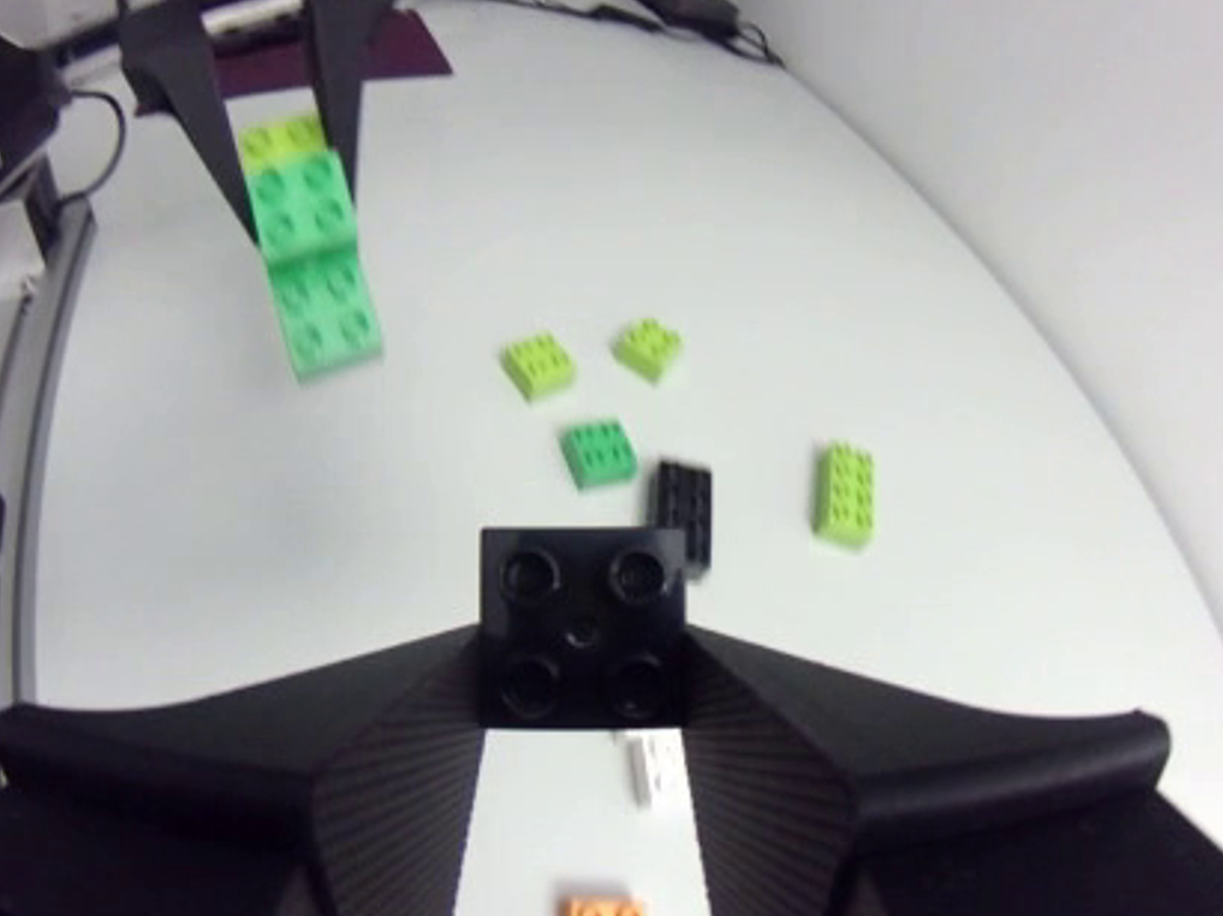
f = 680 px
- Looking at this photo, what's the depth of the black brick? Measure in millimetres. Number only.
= 100
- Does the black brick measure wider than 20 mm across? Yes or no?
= yes
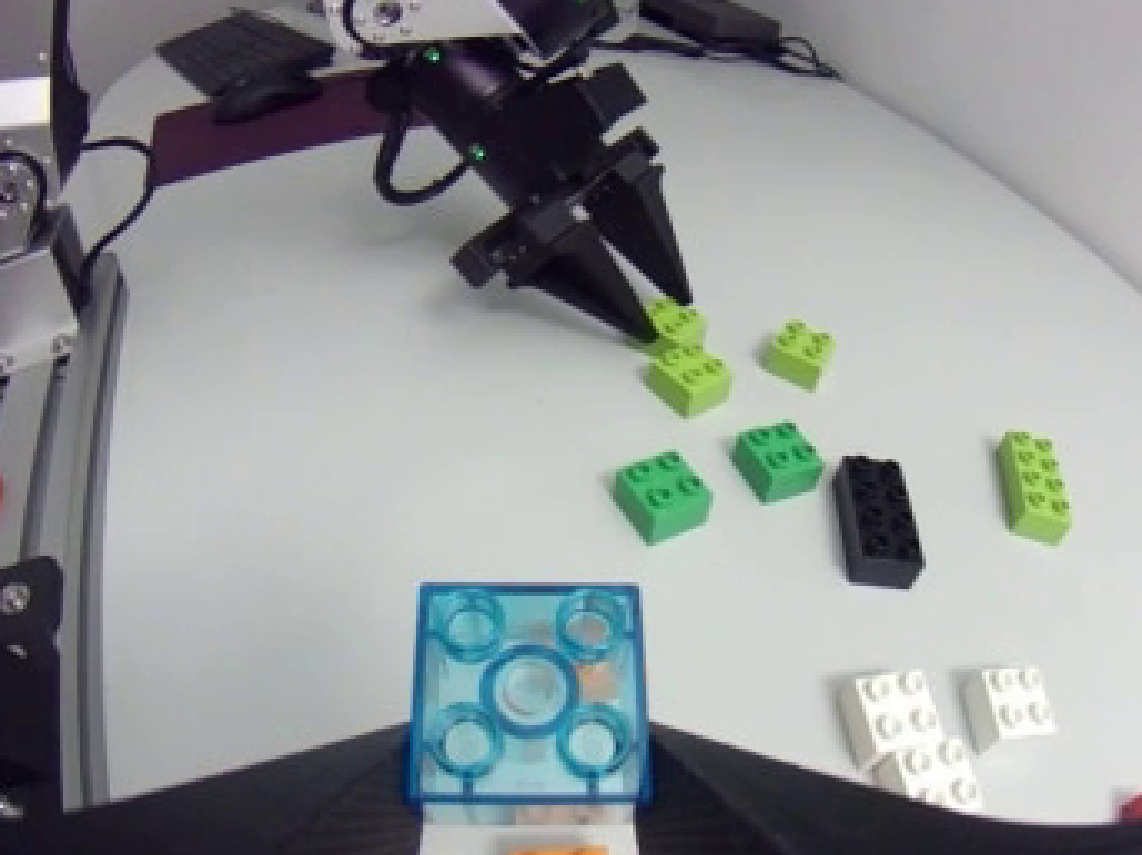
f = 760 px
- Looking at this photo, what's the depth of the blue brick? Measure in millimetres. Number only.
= 106
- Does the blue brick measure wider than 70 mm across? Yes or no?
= no
